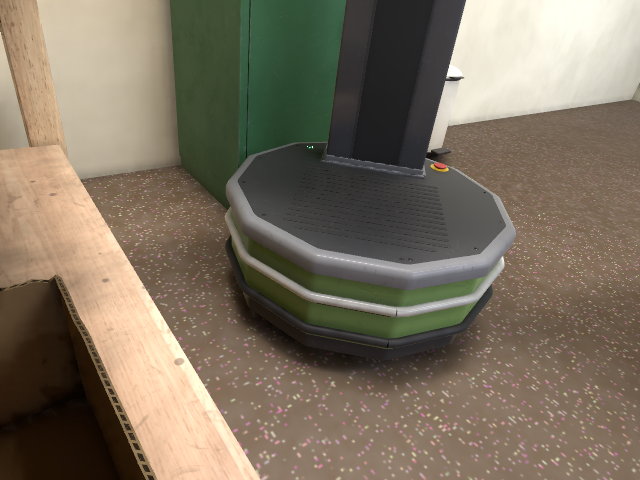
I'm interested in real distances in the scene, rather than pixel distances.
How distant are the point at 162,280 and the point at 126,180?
577 millimetres

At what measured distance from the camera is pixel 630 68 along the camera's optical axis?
3.59m

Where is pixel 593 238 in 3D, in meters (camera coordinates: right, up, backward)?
(0.927, 0.005, -1.460)

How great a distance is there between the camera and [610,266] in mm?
1312

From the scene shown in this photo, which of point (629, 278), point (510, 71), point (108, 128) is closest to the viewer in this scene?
point (629, 278)

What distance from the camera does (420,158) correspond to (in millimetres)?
1032

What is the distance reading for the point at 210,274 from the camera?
1.06 m

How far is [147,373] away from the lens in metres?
0.49

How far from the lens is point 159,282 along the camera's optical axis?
1.01 metres

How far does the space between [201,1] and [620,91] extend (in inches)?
154.21

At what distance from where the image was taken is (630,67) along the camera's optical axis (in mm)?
3581

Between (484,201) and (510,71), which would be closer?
(484,201)

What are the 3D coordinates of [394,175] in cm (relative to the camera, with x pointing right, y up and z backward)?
(18.1, 15.7, -104.7)

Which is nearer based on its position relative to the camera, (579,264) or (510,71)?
(579,264)

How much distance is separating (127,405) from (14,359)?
0.390ft

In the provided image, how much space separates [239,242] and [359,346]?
0.31 meters

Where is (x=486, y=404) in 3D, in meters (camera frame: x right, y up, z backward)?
(0.316, -0.312, -0.817)

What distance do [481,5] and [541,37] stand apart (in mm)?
696

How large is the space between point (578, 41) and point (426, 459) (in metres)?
3.15

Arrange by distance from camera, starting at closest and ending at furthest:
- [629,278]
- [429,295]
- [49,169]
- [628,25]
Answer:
[429,295] < [49,169] < [629,278] < [628,25]

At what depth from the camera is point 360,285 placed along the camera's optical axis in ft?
2.44

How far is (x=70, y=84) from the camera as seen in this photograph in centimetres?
126.0

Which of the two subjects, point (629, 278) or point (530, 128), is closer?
point (629, 278)
